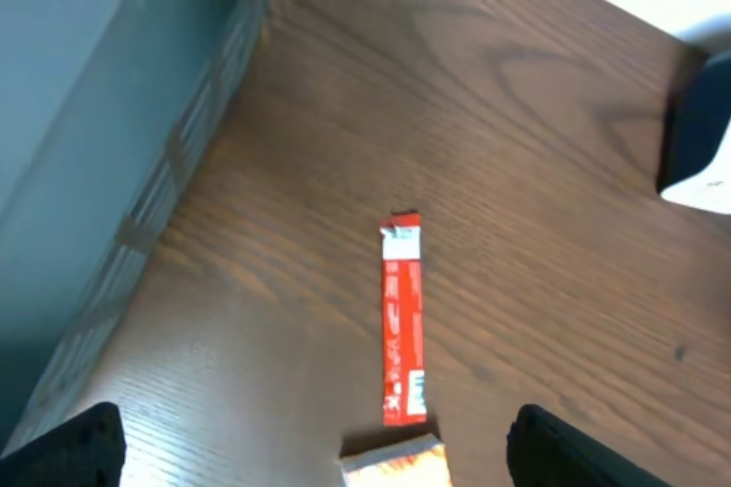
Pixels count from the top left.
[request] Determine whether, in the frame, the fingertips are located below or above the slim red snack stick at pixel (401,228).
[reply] below
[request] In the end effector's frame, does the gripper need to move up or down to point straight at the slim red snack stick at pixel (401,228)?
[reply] down
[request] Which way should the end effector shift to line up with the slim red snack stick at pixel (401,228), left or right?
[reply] right
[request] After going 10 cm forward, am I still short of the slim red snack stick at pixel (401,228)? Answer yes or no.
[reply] yes
